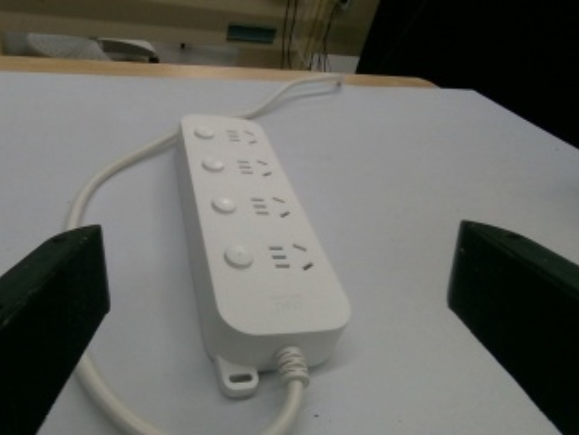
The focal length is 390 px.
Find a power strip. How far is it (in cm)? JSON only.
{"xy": [272, 303], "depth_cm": 18.3}
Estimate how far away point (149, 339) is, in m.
0.190
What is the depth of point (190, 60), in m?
2.181
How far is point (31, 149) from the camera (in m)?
0.286
